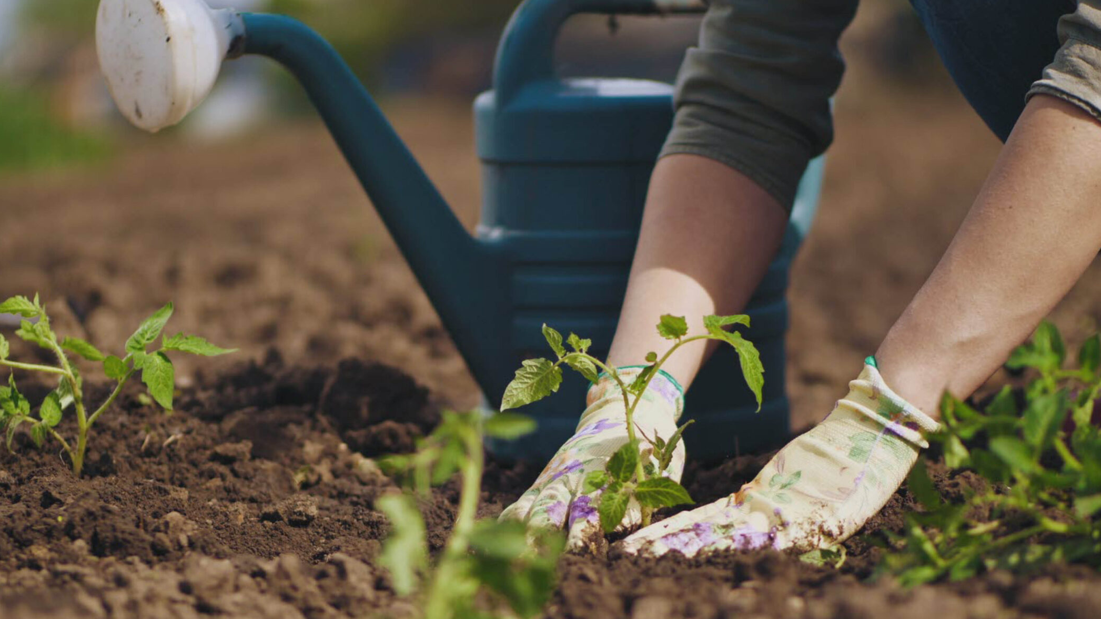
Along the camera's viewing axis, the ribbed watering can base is 129cm out.
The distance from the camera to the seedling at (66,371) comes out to 108cm.
